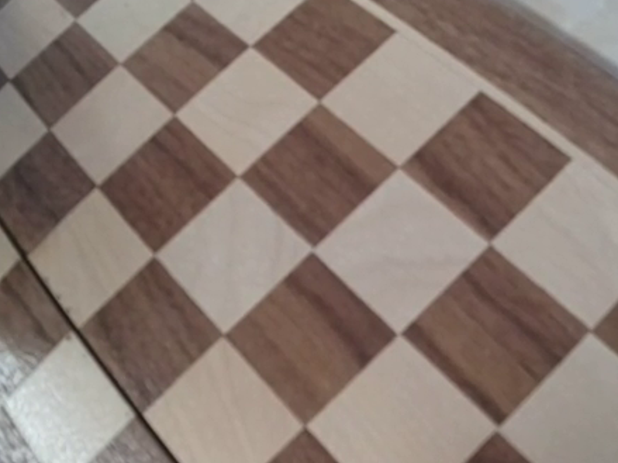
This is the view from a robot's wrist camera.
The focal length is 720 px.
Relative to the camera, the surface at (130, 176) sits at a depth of 0.20 meters.
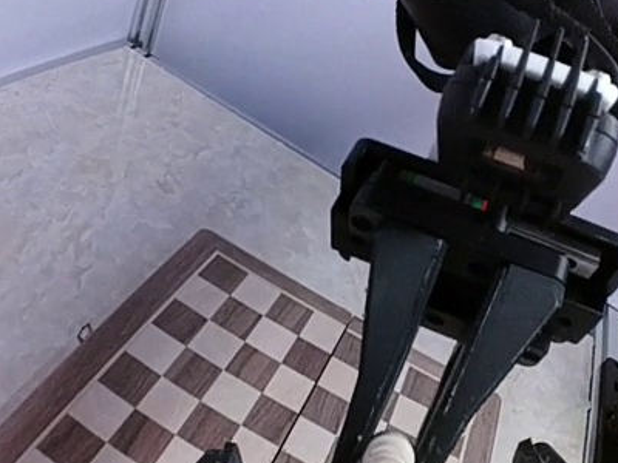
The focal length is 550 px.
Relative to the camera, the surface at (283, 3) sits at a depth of 0.65 meters.
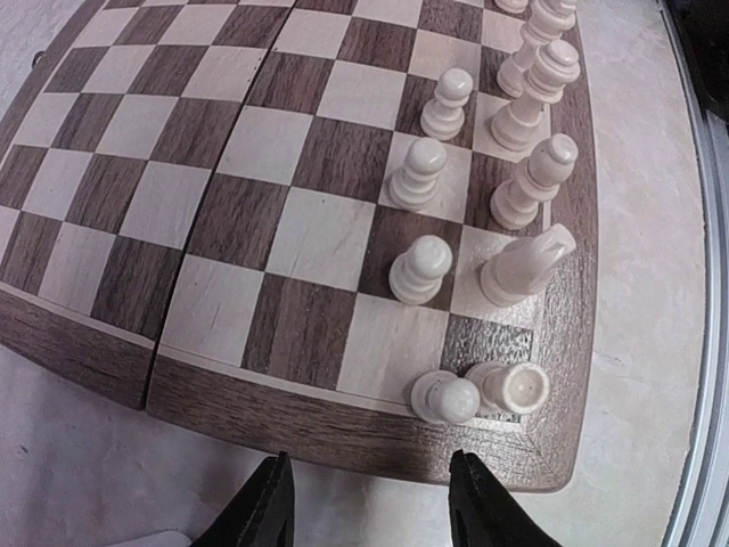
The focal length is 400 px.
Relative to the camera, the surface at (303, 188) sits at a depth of 0.13 meters.
